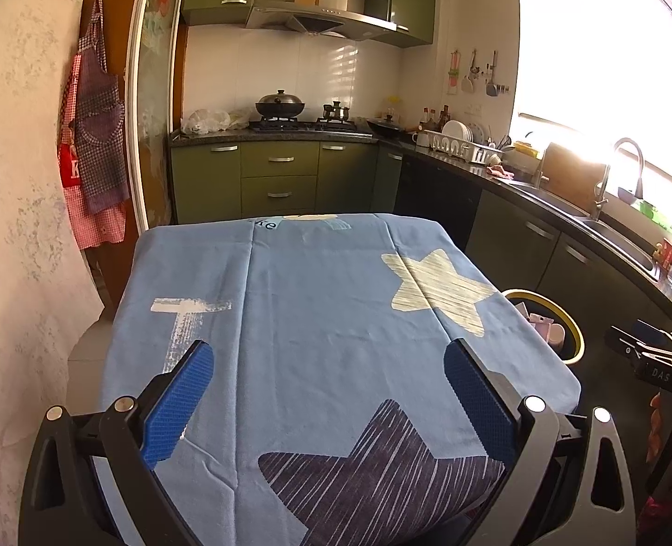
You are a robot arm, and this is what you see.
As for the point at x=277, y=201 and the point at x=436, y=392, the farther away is the point at x=277, y=201.
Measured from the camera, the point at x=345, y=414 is 25 cm away.
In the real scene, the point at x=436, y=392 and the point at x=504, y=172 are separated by 129 cm, point to point.
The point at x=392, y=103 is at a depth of 209 cm.
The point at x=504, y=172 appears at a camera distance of 116 cm.
